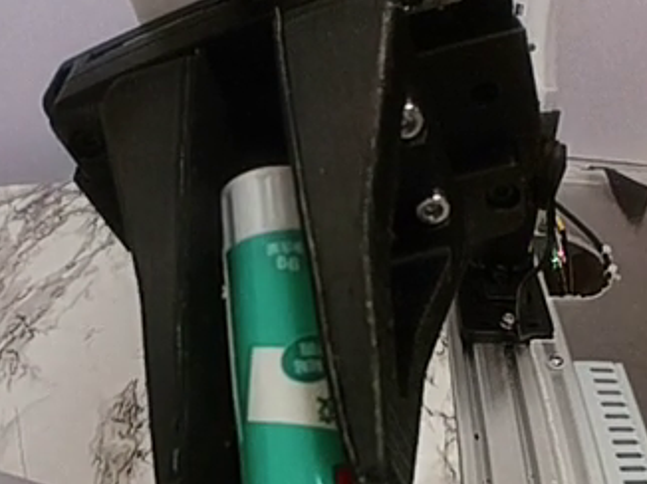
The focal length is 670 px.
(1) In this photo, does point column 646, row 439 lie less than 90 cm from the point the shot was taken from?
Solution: Yes
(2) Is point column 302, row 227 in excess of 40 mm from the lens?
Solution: Yes
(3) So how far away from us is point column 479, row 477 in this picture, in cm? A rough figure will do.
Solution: Approximately 36 cm
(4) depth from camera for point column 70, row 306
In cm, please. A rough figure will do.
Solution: Approximately 51 cm
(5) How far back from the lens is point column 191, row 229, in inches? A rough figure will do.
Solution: Approximately 4 in
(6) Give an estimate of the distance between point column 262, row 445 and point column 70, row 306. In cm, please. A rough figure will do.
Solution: Approximately 46 cm
